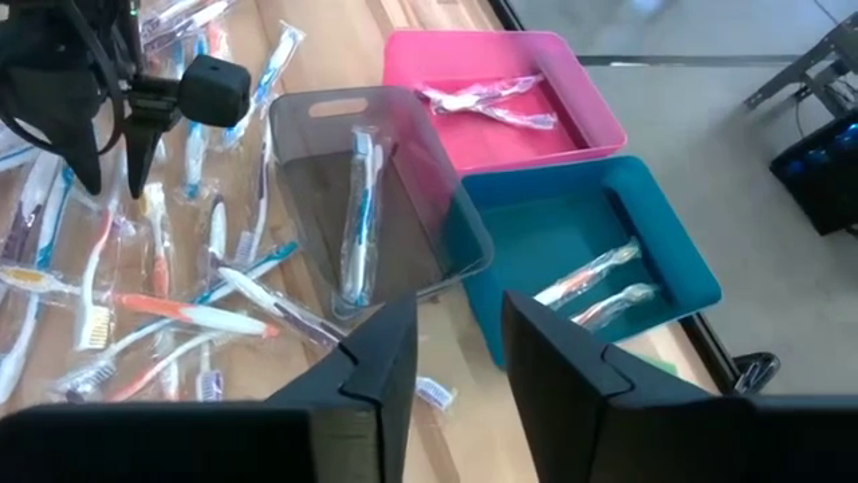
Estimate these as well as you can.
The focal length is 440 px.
1. how far is the grey tray located at [404, 270] away from the gripper tips
Measure in cm. Format: JSON
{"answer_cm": 30.7}
